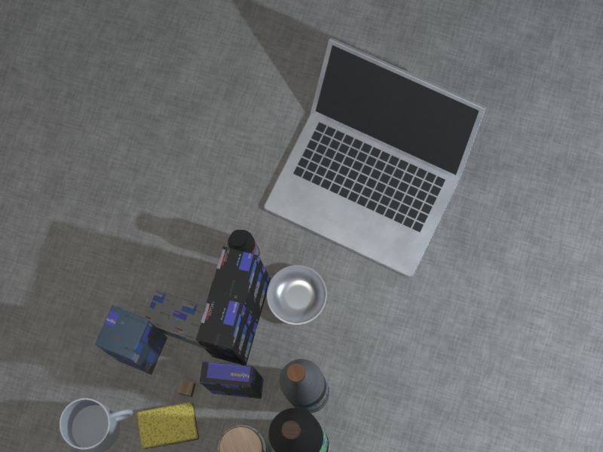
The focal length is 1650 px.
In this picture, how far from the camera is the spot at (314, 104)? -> 3.10 m.
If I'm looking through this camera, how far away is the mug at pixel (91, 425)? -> 3.03 m.
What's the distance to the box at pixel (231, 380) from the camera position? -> 2.85 m.
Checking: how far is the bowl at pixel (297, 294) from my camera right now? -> 3.05 m.
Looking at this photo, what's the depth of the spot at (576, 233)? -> 3.04 m.
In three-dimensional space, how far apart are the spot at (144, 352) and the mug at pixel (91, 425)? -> 0.21 m.
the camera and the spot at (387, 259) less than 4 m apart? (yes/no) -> Yes.
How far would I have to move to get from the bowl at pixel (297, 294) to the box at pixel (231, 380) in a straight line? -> 0.27 m.
